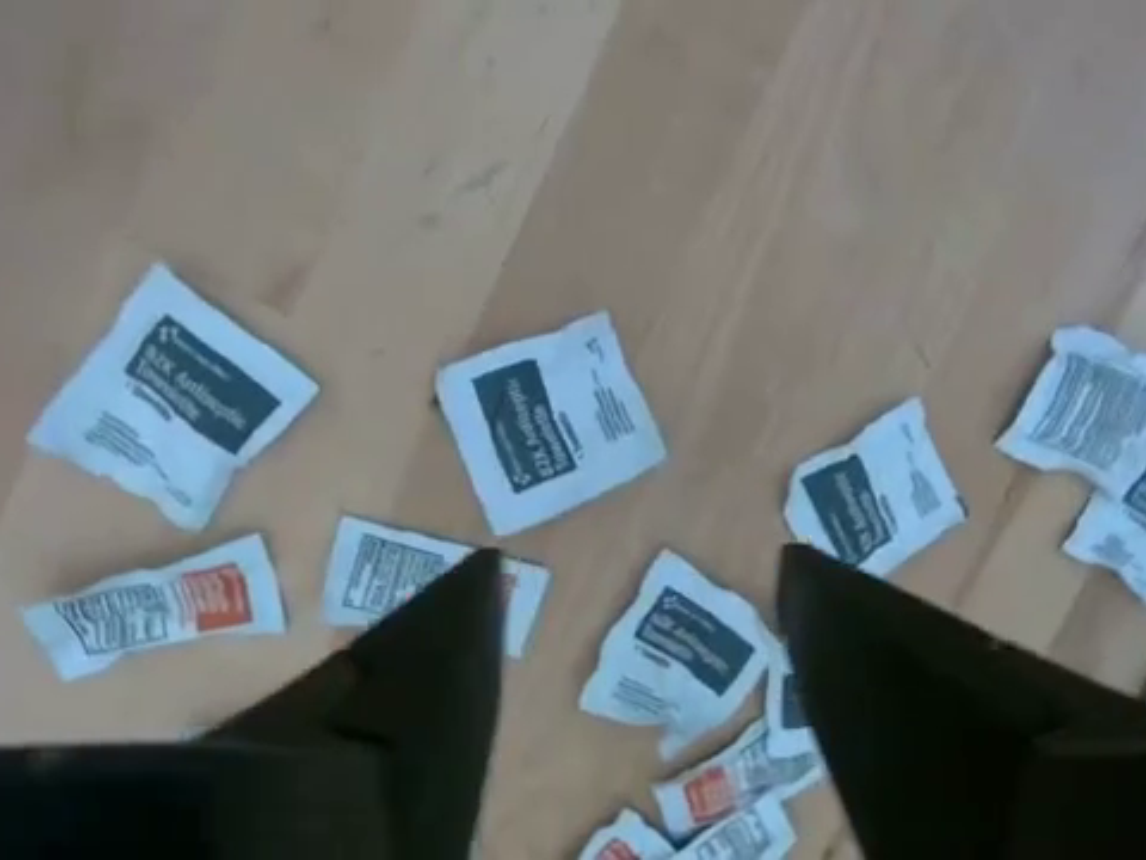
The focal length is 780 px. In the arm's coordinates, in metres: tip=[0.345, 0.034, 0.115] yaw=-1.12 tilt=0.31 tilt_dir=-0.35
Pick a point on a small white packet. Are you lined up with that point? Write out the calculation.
Small white packet: at (555, 433)
Where the gripper would land: (509, 451)
Error right in the picture: about 0.013 m
Error up in the picture: about 0.005 m
Picture right, in the arm's axes = (cos(yaw), sin(yaw)) = (cos(-1.12), sin(-1.12)) = (0.436, -0.900)
Picture up, in the arm's axes = (-sin(yaw), cos(yaw)) = (0.900, 0.436)
Move = error right * picture right + error up * picture up = 0.013 * (0.436, -0.900) + 0.005 * (0.900, 0.436) = (0.010, -0.010) m
Target = tip + move = (0.345, 0.034) + (0.010, -0.010) = (0.355, 0.024) m
Distance to move = sqrt(0.010^2 + (-0.010)^2) = 0.014 m
Lined up (within 0.02 m)? 0.014 < 0.02, so yes
